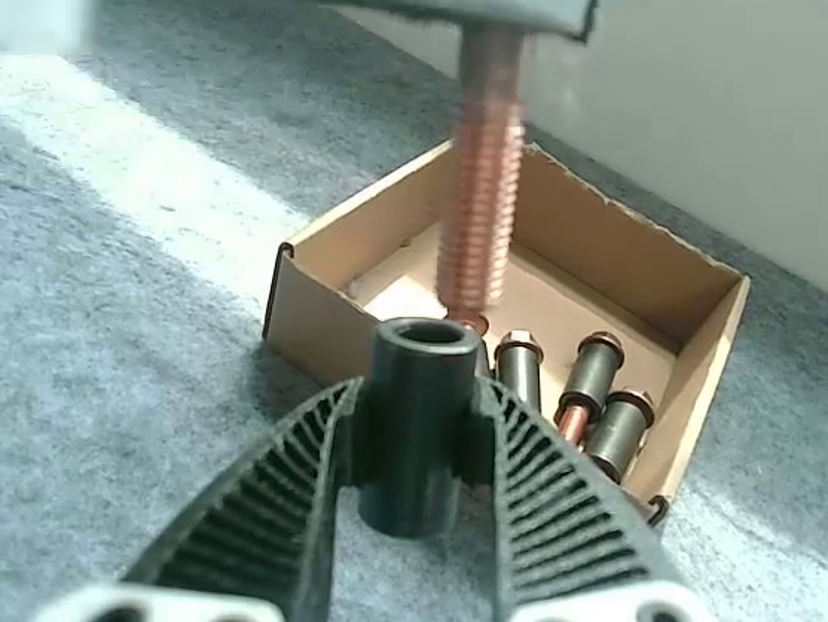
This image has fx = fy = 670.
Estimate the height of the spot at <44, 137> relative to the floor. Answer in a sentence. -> Its height is 0mm.
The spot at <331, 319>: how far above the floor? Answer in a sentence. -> Its height is 32mm.
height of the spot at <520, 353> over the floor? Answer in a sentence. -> It's 18mm up.
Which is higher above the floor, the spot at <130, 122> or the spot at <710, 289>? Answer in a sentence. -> It's the spot at <710, 289>.
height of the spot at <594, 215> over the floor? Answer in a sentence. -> Its height is 38mm.
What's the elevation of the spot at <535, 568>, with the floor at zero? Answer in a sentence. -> Its height is 133mm.
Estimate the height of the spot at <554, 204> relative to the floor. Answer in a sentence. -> Its height is 31mm.
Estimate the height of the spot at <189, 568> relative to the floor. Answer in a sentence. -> Its height is 121mm.
